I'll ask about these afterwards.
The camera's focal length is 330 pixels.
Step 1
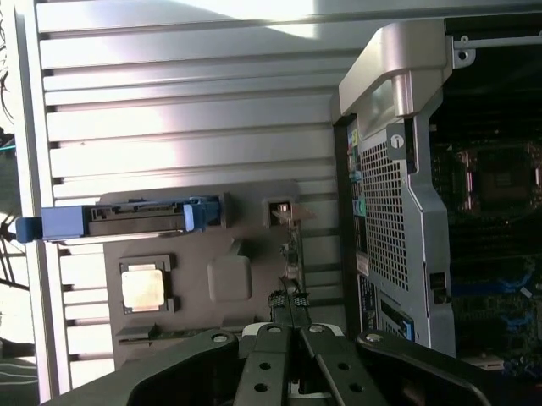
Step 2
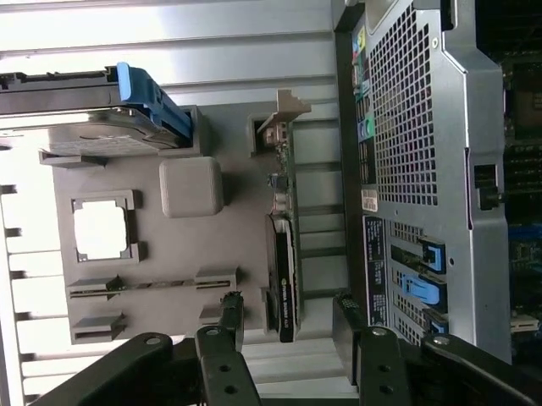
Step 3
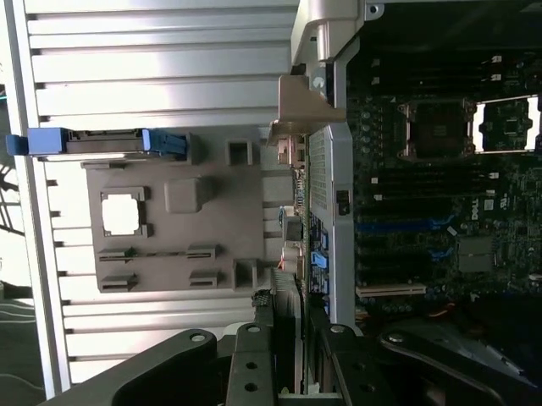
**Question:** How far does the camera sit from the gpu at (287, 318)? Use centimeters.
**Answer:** About 13.2cm.

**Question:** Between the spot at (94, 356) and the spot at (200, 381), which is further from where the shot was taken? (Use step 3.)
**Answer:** The spot at (94, 356).

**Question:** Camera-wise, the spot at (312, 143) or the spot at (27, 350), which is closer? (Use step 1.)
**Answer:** The spot at (312, 143).

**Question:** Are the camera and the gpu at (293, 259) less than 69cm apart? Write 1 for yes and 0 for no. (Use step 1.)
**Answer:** 1

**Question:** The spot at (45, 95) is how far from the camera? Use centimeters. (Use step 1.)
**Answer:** About 36.9cm.

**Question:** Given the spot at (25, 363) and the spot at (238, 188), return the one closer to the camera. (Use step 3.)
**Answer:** The spot at (238, 188).

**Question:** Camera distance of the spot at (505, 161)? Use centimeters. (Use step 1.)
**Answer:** About 35.7cm.

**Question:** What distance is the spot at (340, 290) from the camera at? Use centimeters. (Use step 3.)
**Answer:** About 27.1cm.

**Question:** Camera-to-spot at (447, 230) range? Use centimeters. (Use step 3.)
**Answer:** About 42.2cm.

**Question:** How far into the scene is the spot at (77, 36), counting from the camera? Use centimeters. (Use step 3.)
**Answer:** About 40.4cm.

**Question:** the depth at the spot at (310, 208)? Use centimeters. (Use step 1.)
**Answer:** About 37.5cm.

